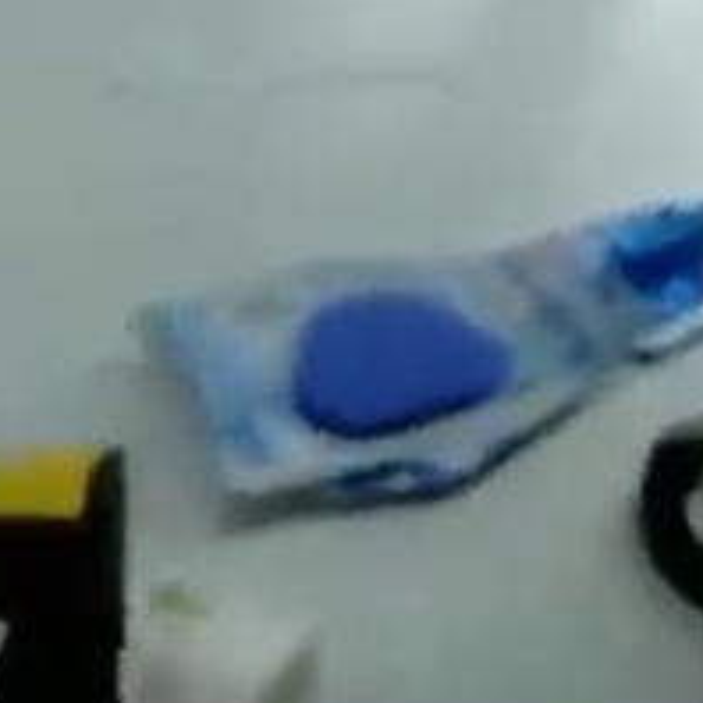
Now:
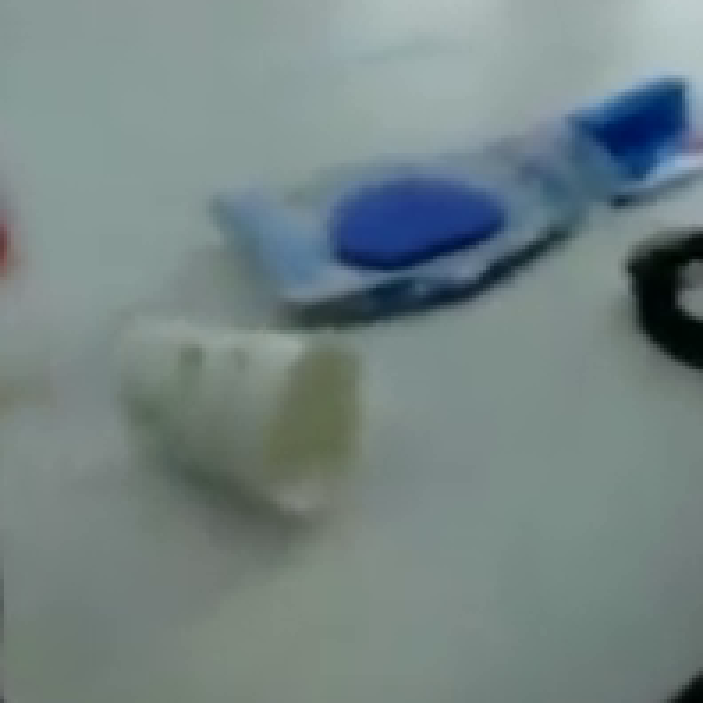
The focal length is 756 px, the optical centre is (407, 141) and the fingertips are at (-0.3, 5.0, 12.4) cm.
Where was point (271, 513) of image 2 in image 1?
out of view
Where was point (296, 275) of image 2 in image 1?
[244, 439]
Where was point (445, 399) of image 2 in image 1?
[421, 640]
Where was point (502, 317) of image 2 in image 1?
[492, 520]
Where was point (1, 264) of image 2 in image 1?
out of view
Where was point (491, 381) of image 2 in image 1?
[475, 626]
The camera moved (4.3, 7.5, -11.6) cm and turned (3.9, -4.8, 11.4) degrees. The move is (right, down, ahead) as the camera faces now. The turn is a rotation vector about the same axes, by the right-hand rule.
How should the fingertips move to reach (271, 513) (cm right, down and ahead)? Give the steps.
In image 1: out of view, so can't triangulate
Depth by eye ≈ 27.0 cm
Right of the camera ≈ -5.4 cm
Down from the camera ≈ 14.7 cm
From the fingertips = (right, down, depth) − fingertips = (-5.4, 14.7, 27.0) − (-0.3, 5.0, 12.4) = (-5.1, 9.7, 14.6) cm
Between the fingers? no
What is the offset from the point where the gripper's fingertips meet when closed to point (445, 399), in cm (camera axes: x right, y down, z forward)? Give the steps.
In image 1: (421, 640)
Lens distortion: too large to triangulate
Depth by eye ≈ 33.1 cm
Right of the camera ≈ 1.8 cm
Down from the camera ≈ 11.8 cm
From the fingertips = (right, down, depth) − fingertips = (1.8, 11.8, 33.1) − (-0.3, 5.0, 12.4) = (2.1, 6.8, 20.7) cm
Between the fingers? no
